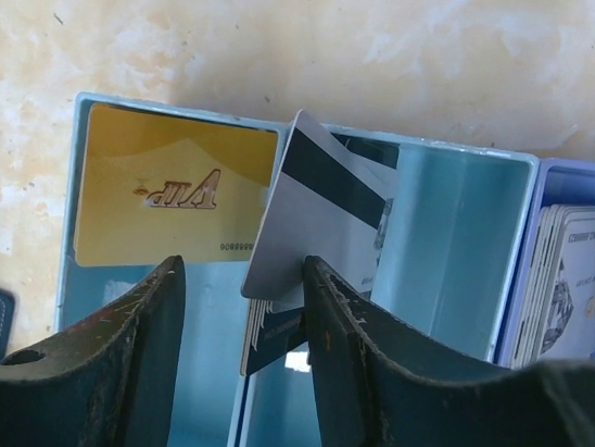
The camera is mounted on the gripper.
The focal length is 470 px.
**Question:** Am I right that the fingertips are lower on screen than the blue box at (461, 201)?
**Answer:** Yes.

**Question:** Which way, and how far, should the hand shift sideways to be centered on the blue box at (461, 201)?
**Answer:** Right by 92 mm.

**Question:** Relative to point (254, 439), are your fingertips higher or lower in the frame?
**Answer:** Higher.

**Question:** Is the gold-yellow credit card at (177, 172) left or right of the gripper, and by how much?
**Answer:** Left by 23 mm.

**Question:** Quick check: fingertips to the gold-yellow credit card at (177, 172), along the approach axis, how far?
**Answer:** Around 30 mm.

